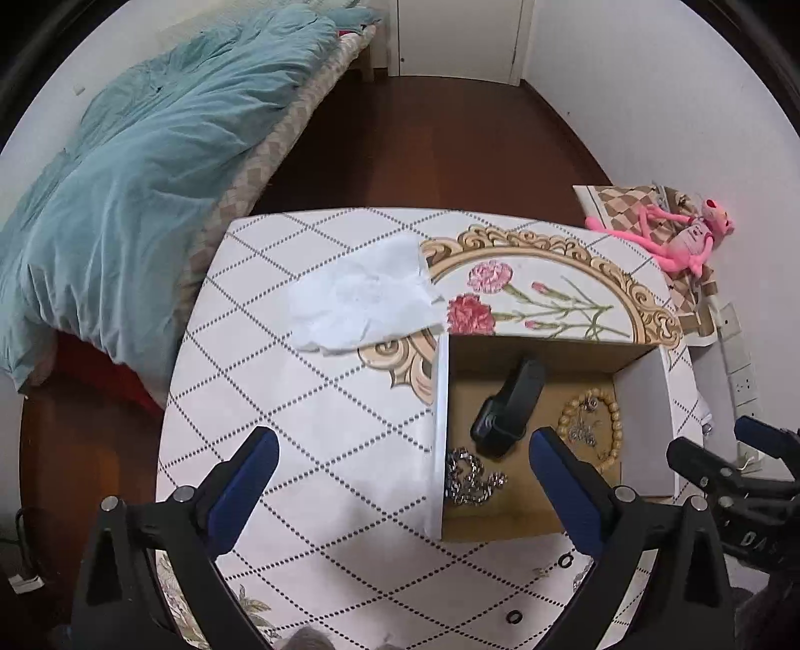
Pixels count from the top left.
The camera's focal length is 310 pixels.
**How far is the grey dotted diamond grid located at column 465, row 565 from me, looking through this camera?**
7.1in

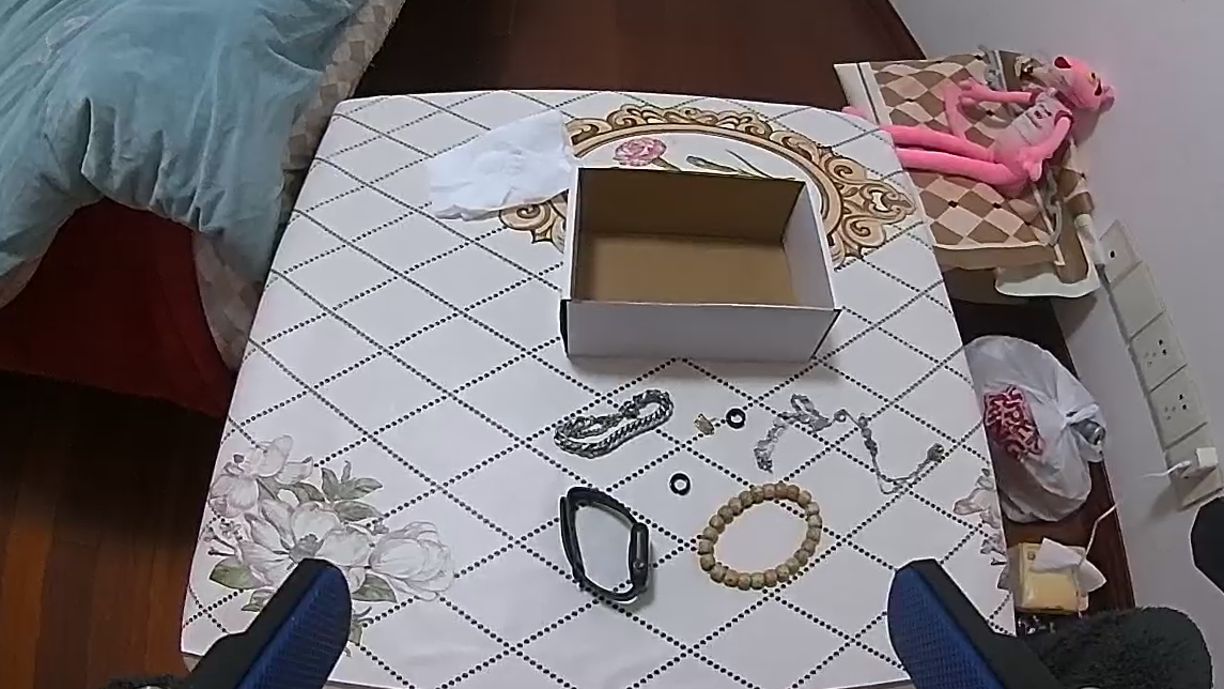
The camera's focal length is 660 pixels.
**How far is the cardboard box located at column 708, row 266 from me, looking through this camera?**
19.8in

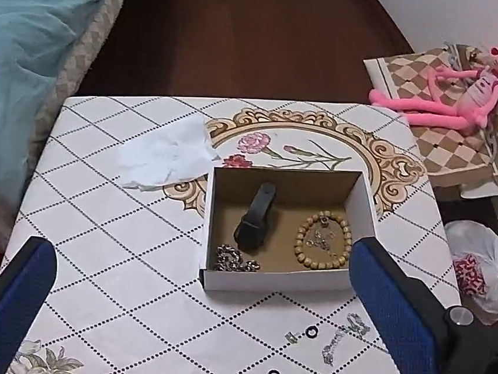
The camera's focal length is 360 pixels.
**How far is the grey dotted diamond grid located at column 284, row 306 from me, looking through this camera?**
13.6in

